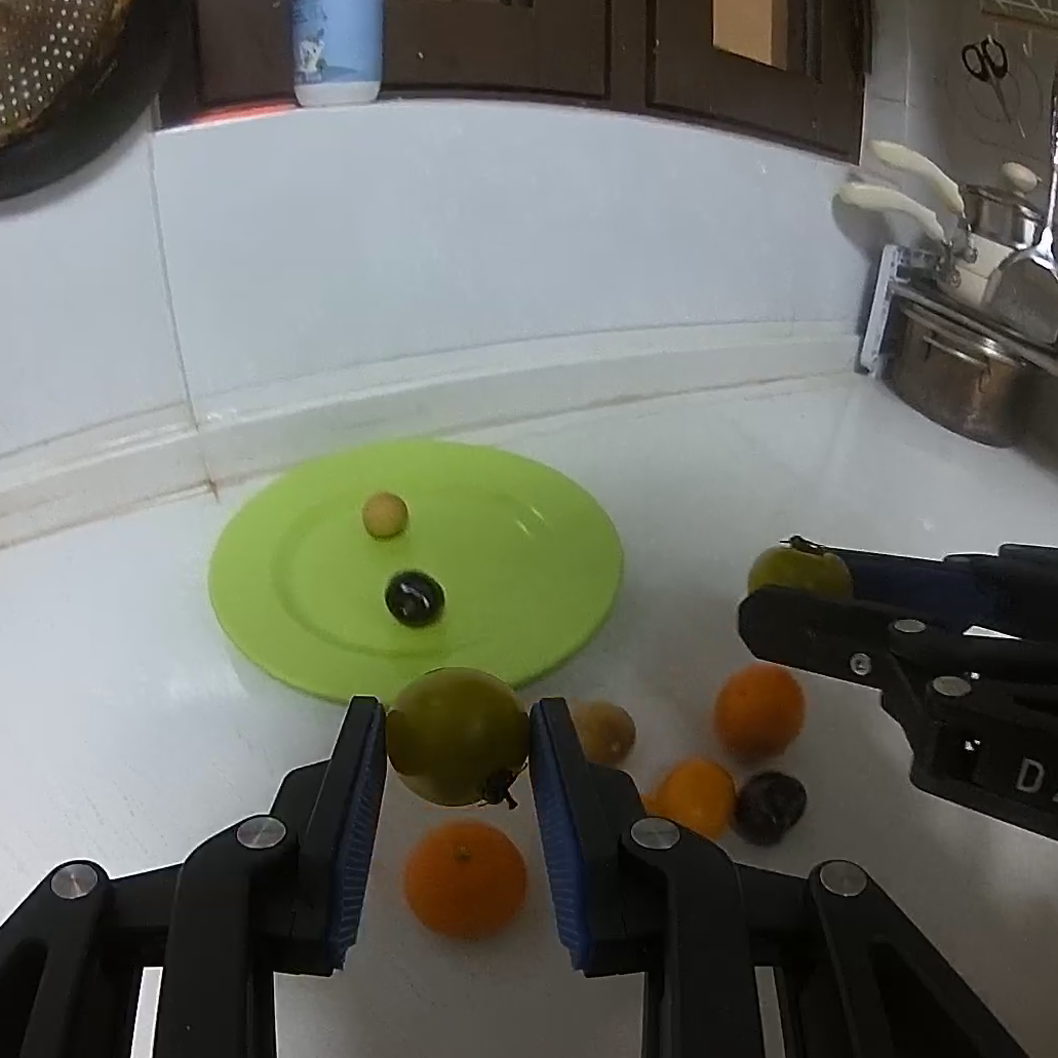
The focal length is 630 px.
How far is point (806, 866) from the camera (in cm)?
19.9
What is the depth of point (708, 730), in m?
0.258
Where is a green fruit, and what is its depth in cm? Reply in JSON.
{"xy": [455, 731], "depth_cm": 10.8}
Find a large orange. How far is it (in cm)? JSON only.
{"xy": [695, 796], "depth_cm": 20.4}
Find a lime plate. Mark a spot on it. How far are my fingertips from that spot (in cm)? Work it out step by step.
Where the fingertips would meet: at (454, 717), depth ≈ 13.1 cm
Lime plate: at (523, 555), depth ≈ 34.8 cm
Ahead = object depth - fingertip depth = 34.8 - 13.1 = 21.7 cm
Right of the fingertips ≈ 3.8 cm
Down from the fingertips ≈ -3.3 cm
Distance = sqrt(ahead^2 + right^2 + down^2) = sqrt(21.7^2 + 3.8^2 + (-3.3)^2) = 22.3 cm
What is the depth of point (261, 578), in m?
0.323
